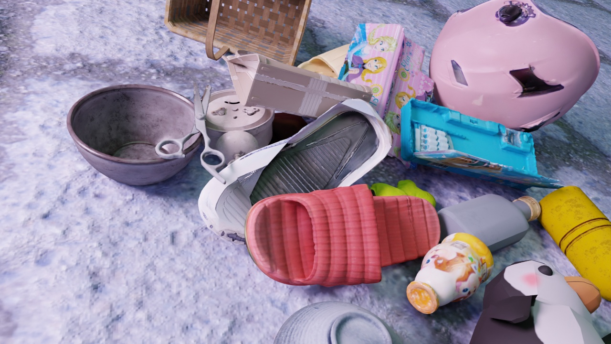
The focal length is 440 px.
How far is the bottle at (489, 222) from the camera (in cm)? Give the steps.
Edges: (438, 211), (538, 217)
Actual size across the view ≈ 13.0 cm
Size in the image = √((538 - 438)² + (217 - 211)²) = 100 px
Depth = focal length · actual size / size in the image = 440 · 13.0 / 100 = 57.2 cm
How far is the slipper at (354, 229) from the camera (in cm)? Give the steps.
Edges: (247, 245), (439, 225)
Actual size across the view ≈ 20.4 cm
Size in the image = √((439 - 247)² + (245 - 225)²) = 193 px
Depth = focal length · actual size / size in the image = 440 · 20.4 / 193 = 46.5 cm
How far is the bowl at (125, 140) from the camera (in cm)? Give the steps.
Edges: (69, 134), (199, 135)
Actual size across the view ≈ 15.1 cm
Size in the image = √((199 - 69)² + (135 - 134)²) = 130 px
Depth = focal length · actual size / size in the image = 440 · 15.1 / 130 = 51.1 cm
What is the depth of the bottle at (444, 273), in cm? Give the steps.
Edges: (414, 308), (481, 241)
Actual size across the view ≈ 10.3 cm
Size in the image = √((481 - 414)² + (308 - 241)²) = 95 px
Depth = focal length · actual size / size in the image = 440 · 10.3 / 95 = 47.7 cm
